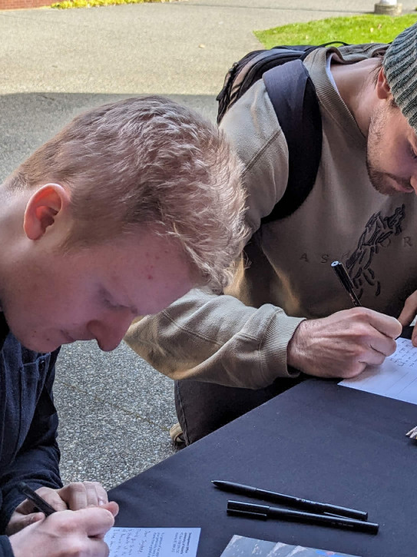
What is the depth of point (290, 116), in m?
1.894
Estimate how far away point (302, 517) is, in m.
1.205
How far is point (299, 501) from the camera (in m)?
1.234
